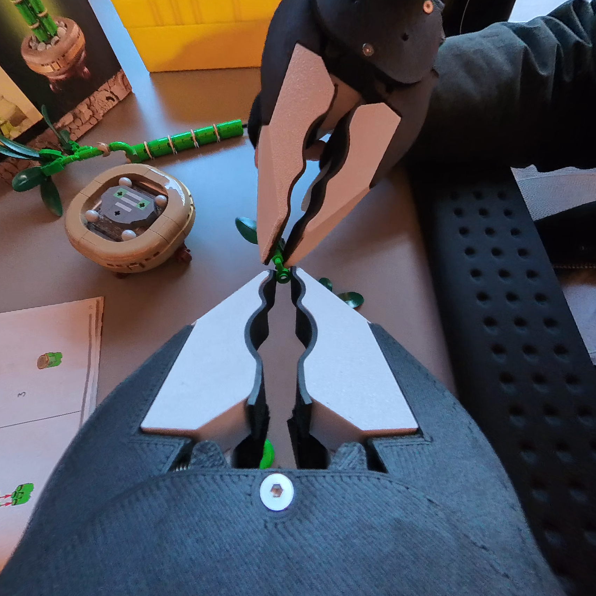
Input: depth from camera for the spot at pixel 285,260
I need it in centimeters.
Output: 14.9
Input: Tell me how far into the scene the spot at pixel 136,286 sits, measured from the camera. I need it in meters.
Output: 0.255
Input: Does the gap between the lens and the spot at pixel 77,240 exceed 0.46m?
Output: No.
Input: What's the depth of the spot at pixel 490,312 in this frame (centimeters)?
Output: 23.2
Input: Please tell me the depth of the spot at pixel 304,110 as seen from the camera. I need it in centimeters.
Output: 13.5
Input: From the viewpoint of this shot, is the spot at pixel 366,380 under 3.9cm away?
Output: No.
